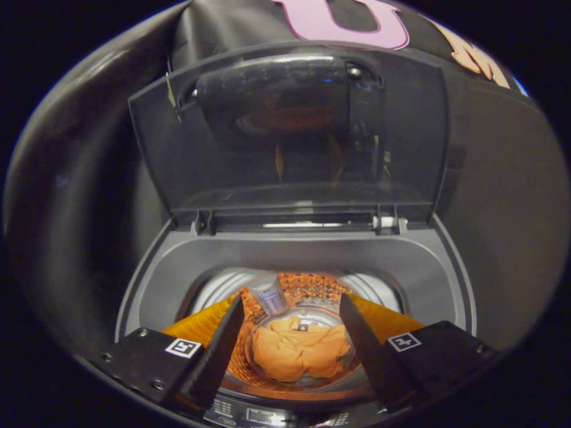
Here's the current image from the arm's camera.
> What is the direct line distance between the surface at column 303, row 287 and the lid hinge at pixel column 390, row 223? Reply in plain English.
Measured point to point, the surface at column 303, row 287 and the lid hinge at pixel column 390, row 223 are 137 millimeters apart.
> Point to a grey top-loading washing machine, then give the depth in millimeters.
column 297, row 252, 213 millimeters
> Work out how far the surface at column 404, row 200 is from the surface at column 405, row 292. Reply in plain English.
The 3D distance between the surface at column 404, row 200 and the surface at column 405, row 292 comes to 125 millimeters.
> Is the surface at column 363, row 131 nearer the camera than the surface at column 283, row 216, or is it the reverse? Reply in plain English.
In this photo, of the surface at column 363, row 131 and the surface at column 283, row 216, the one closer to the camera is the surface at column 363, row 131.
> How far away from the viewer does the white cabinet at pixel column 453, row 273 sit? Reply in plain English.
I can't answer that: there isn't a white cabinet in the photo.
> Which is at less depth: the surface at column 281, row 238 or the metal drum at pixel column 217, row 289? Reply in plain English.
Out of the surface at column 281, row 238 and the metal drum at pixel column 217, row 289, closest to the camera is the surface at column 281, row 238.
